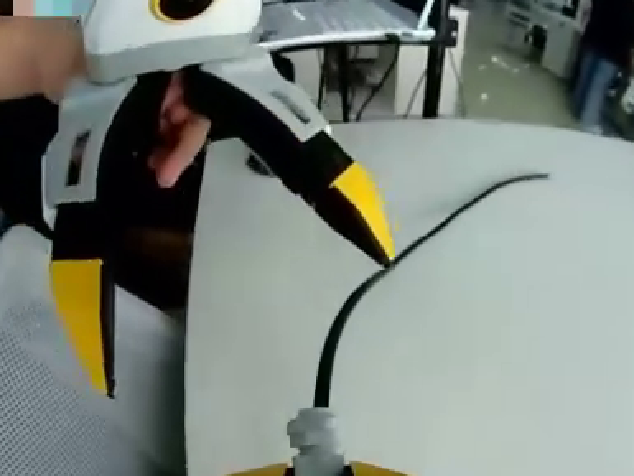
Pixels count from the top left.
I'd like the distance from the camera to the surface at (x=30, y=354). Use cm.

18.8

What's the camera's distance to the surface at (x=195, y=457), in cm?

21.4

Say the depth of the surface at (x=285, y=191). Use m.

0.412

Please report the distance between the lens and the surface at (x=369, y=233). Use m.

0.157

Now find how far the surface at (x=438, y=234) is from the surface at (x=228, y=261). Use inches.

8.7

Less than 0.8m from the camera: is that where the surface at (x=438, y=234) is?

yes

